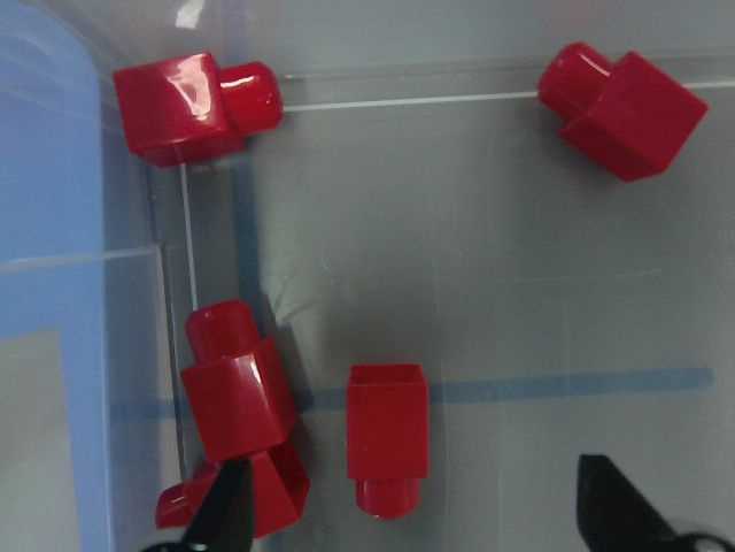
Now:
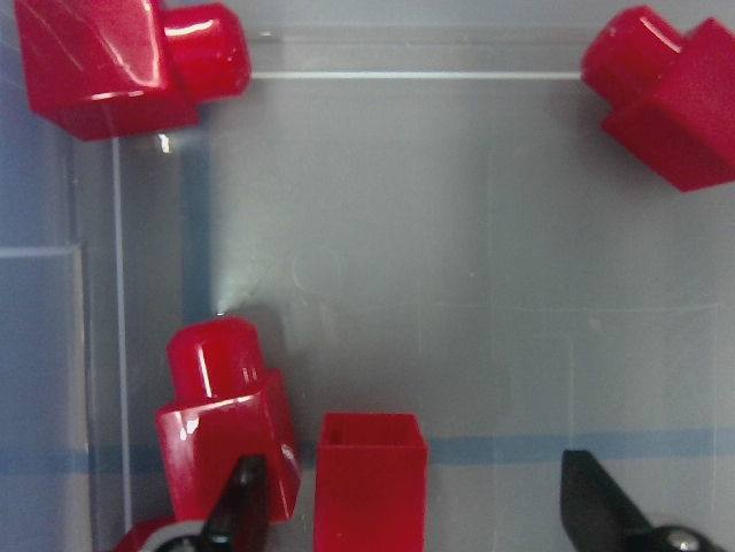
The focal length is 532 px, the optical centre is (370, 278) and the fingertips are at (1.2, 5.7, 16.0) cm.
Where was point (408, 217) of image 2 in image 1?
[409, 213]
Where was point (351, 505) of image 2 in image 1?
[374, 426]
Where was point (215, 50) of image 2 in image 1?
[256, 96]
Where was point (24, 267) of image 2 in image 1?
[122, 264]
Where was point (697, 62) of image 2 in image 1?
[623, 85]
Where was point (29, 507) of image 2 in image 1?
[134, 443]
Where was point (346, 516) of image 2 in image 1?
[370, 434]
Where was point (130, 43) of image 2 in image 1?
[196, 99]
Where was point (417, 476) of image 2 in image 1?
[421, 404]
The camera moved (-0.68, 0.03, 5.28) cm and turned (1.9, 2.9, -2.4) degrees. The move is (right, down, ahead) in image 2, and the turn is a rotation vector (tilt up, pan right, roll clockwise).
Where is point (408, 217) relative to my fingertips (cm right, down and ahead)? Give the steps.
In image 1: (409, 213)
Lens distortion: small
Without the rotation = (409, 213) rotated by (-1.9, -2.9, 2.4) degrees = (384, 232)
Parallax in x = 384 − 408 = -24 px
Pixels from centre = 384 − 370 = 14 px
Depth = (focal length × move right − pixels from centre × move ahead) ÷ parallax = (532 × (-0.68) − 14 × 5.28) ÷ (-24) = (-361.76 − 73.92) ÷ (-24) = -435.68 ÷ (-24) = 18.2 cm
Right of the camera = (x − centre x) × depth ÷ focal length = (408 − 370) × 18.2 ÷ 532 = 1.3 cm
Down from the camera = (y − centre y) × depth ÷ focal length = (217 − 278) × 18.2 ÷ 532 = -2.1 cm
Offset = (right, down, depth) − fingertips = (1.3, -2.1, 18.2) − (1.2, 5.7, 16.0) = (0.1, -7.8, 2.2) cm
Would the fingertips close on that exact spot? no
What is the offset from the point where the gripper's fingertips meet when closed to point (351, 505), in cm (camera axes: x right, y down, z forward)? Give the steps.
In image 1: (374, 426)
Lens distortion: small
Without the rotation = (374, 426) rotated by (-1.9, -2.9, 2.4) degrees = (340, 445)
Parallax in y = 445 − 505 = -60 px
Pixels from centre = 445 − 278 = 167 px
Depth = (focal length × move down − pixels from centre × move ahead) ÷ parallax = (532 × 0.03 − 167 × 5.28) ÷ (-60) = (15.96 − 881.76) ÷ (-60) = -865.8 ÷ (-60) = 14.4 cm
Right of the camera = (x − centre x) × depth ÷ focal length = (351 − 370) × 14.4 ÷ 532 = -0.5 cm
Down from the camera = (y − centre y) × depth ÷ focal length = (505 − 278) × 14.4 ÷ 532 = 6.1 cm
Offset = (right, down, depth) − fingertips = (-0.5, 6.1, 14.4) − (1.2, 5.7, 16.0) = (-1.7, 0.4, -1.6) cm
Would the fingertips close on that exact spot? yes
